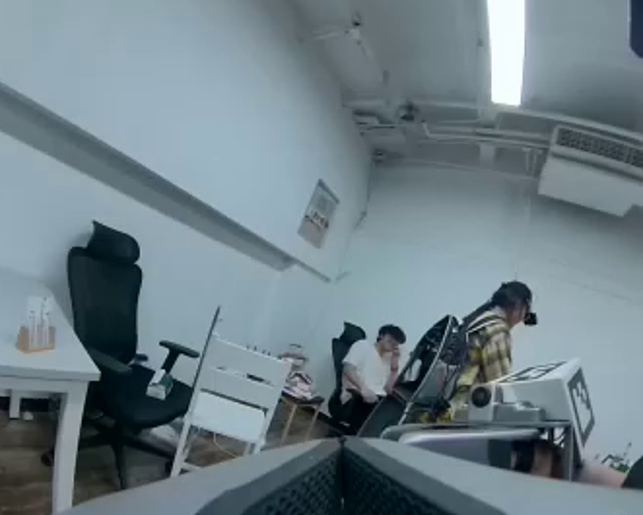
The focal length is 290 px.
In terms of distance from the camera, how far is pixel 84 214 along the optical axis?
1.298 m

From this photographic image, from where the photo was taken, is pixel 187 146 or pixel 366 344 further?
pixel 366 344

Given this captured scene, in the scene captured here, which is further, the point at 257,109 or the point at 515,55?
the point at 257,109

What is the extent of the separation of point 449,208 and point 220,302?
90.21 inches

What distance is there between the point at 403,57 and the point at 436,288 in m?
1.983

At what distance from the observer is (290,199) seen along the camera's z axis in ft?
7.628

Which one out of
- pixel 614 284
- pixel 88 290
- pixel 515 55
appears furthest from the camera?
pixel 614 284

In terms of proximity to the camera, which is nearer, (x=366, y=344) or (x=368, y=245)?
(x=366, y=344)

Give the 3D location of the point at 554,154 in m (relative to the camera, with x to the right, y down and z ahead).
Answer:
(1.757, -0.861, 1.865)

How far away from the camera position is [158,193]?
5.291 ft

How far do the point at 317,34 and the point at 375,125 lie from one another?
1025mm

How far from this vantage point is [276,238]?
2.293 metres

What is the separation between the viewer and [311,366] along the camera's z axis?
2.835 m

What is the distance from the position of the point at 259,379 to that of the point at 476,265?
7.237ft

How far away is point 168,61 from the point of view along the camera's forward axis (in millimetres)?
1345

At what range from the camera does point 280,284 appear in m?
2.611

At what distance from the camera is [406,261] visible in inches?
110.45

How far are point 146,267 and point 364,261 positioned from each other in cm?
202.3

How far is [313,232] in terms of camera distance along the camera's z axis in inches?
104.93

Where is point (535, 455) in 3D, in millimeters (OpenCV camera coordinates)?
(157, 141, 152)

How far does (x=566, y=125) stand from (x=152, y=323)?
319.6 centimetres

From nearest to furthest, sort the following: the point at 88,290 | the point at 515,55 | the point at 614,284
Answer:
the point at 88,290
the point at 515,55
the point at 614,284

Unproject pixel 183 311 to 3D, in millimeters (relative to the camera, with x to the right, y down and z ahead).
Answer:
(-946, 350, 1892)
